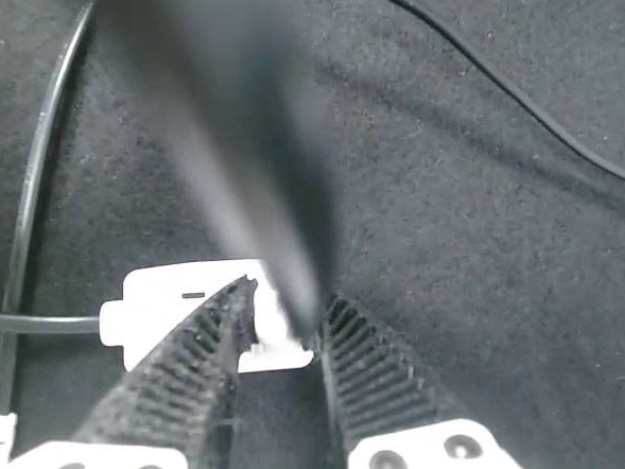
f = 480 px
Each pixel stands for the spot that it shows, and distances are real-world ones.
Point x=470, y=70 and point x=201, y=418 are 0.13 meters apart.
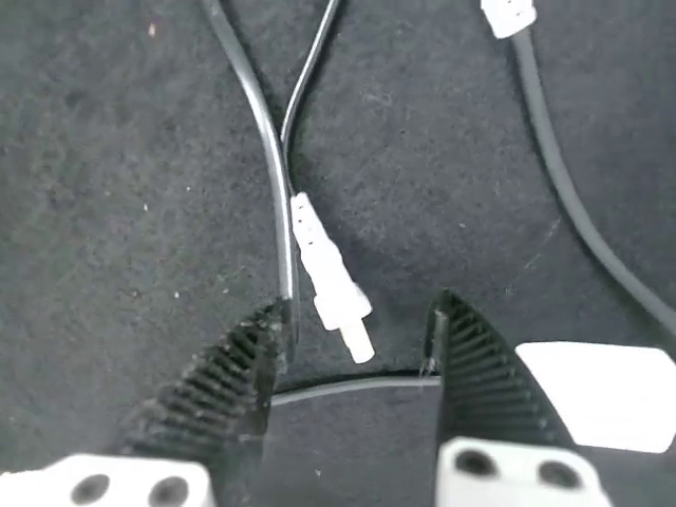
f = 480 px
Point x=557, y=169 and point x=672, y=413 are 0.09 meters apart.
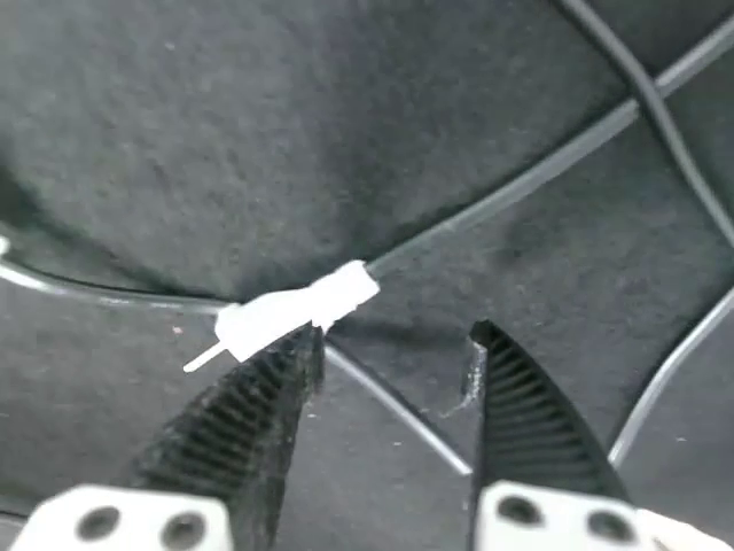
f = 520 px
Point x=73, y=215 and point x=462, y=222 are 0.09 meters apart.
